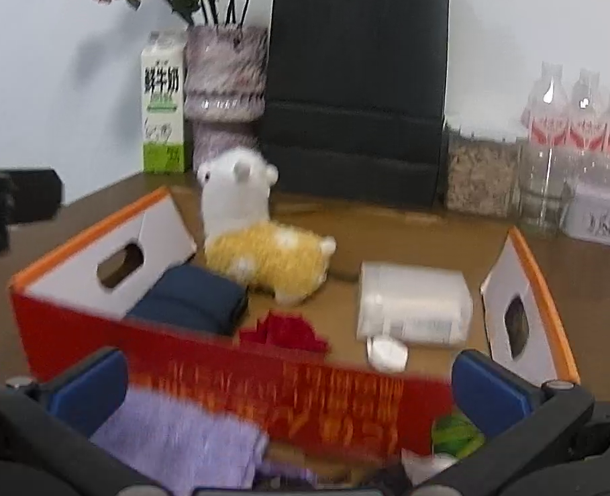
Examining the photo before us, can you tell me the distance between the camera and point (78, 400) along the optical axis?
3.94 inches

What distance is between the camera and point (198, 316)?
1.110 ft

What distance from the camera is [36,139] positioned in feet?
3.28

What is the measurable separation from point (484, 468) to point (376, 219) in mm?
380

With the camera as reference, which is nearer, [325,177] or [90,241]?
[90,241]

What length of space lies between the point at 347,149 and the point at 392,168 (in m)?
0.07

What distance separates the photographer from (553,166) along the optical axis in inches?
24.54

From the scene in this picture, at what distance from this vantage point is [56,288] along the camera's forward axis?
1.014ft

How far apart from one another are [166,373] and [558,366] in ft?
0.69

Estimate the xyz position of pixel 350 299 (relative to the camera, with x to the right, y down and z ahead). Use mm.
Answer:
(39, 45, 431)

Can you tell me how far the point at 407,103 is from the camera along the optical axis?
641 millimetres

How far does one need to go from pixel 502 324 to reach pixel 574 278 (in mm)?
200

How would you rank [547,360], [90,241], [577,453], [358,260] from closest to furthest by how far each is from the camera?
[577,453] < [547,360] < [90,241] < [358,260]

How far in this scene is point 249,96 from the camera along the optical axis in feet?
2.35

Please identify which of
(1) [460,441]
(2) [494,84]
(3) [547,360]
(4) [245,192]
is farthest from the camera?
(2) [494,84]

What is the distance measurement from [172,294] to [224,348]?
0.415 ft

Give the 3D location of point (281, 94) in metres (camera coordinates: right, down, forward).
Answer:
(-0.033, -0.220, 0.692)

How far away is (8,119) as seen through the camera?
1011 mm

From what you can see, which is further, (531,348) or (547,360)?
(531,348)

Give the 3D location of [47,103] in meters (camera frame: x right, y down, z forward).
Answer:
(-0.561, -0.313, 0.958)

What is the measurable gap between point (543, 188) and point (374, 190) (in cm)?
23.8

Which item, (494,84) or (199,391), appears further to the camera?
(494,84)

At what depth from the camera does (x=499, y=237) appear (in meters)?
0.42
